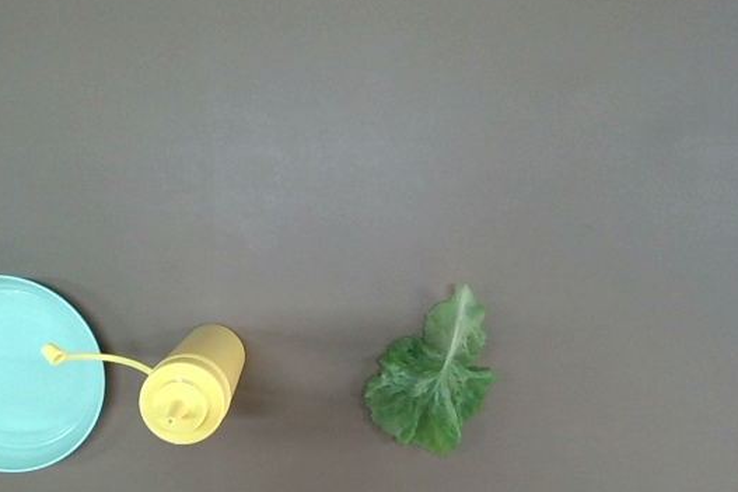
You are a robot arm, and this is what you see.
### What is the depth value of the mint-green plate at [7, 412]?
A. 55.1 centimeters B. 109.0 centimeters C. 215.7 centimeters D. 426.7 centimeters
A

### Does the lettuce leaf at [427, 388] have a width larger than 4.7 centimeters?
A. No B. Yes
B

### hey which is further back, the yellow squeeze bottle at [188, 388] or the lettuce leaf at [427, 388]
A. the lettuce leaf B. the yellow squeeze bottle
A

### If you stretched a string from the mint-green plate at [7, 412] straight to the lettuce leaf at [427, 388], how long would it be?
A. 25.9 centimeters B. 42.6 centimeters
B

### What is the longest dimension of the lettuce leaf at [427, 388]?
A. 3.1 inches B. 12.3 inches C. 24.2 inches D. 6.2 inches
D

